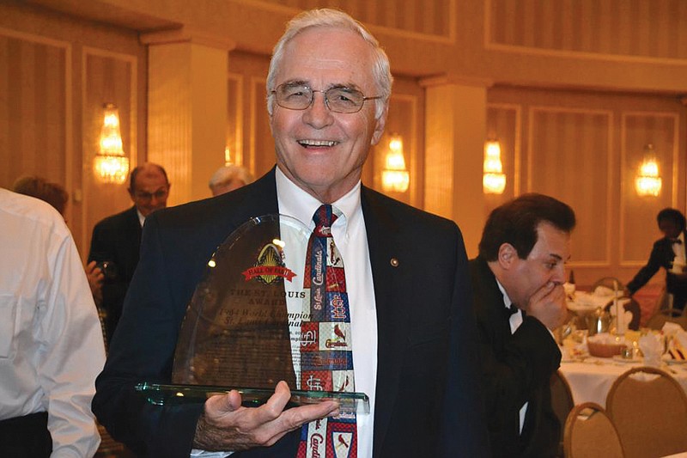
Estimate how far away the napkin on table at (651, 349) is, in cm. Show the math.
Opposite edges: (650, 331), (650, 366)
Actual size: about 19.5 cm
Size in the image = 366 - 331 = 35 px
Focal length: about 850 px
Depth = focal length * actual size / size in the image = 850 * 19.5 / 35 = 473.6 cm
